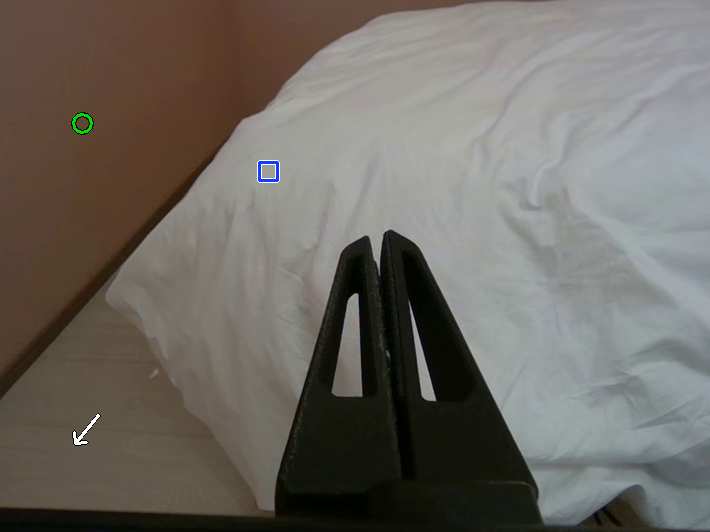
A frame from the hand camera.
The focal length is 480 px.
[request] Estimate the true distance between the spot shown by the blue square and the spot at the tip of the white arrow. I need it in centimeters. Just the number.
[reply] 76.0
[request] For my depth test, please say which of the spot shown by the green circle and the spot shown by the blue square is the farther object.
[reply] spot shown by the green circle
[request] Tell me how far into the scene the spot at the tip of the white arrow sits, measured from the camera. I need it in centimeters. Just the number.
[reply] 93.7
